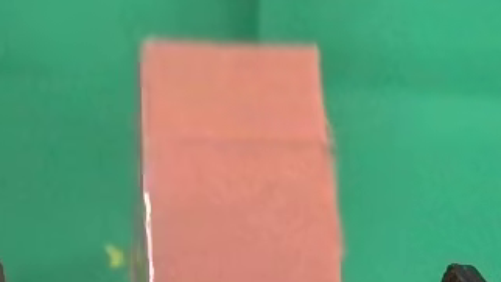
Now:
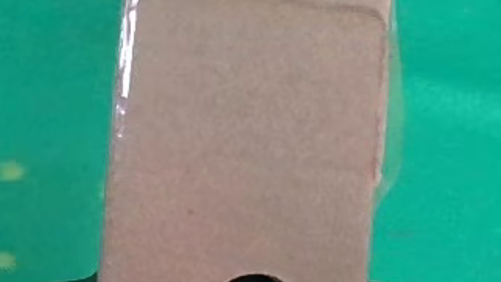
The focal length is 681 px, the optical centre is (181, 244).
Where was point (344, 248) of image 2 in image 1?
moved
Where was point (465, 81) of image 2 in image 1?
out of view
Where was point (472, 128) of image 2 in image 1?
out of view
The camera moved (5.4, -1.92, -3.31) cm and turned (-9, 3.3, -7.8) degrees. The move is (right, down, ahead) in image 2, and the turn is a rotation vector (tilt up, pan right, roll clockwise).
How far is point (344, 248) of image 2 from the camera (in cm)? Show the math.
In image 1: it moved, so can't triangulate
Depth by eye ~ 12.3 cm
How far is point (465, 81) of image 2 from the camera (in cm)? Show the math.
In image 1: out of view, so can't triangulate
Depth by eye ~ 50.8 cm
